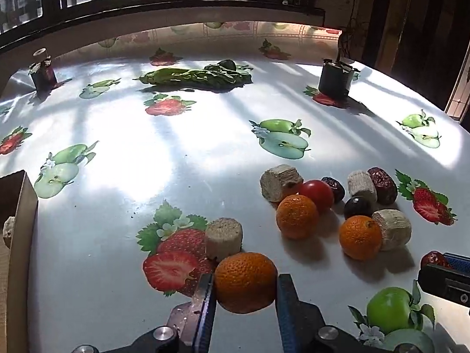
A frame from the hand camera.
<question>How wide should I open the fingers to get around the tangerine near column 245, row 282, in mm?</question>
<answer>about 28 millimetres</answer>
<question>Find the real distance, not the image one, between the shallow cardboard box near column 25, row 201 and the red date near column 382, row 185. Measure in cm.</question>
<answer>about 33.5 centimetres</answer>
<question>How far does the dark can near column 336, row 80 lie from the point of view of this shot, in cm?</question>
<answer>about 40.0 centimetres</answer>
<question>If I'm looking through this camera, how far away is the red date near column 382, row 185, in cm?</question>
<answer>about 23.5 centimetres</answer>
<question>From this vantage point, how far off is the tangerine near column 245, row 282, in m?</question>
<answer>about 0.113 metres</answer>
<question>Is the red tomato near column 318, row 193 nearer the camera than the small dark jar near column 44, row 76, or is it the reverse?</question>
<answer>the red tomato</answer>
